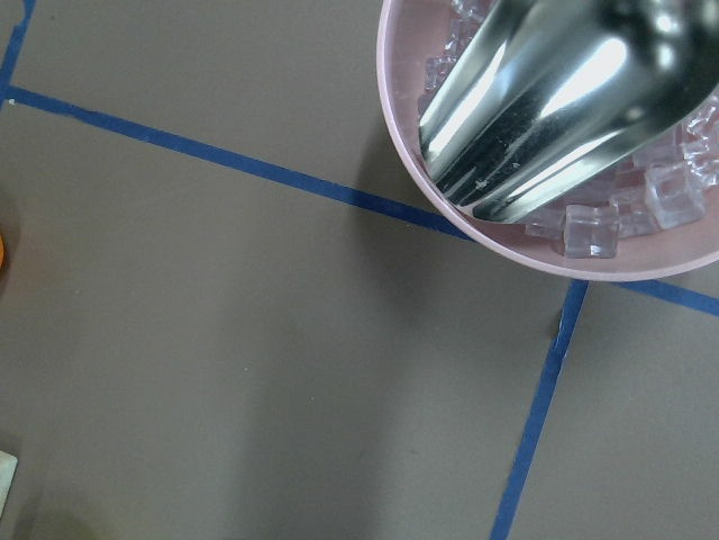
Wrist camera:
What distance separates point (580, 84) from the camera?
~240 mm.
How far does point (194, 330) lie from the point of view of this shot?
~336 mm.
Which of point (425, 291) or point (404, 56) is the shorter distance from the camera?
Point (404, 56).
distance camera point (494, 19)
~243 mm.
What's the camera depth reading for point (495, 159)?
~256 mm.
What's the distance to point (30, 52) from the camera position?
~353 mm.
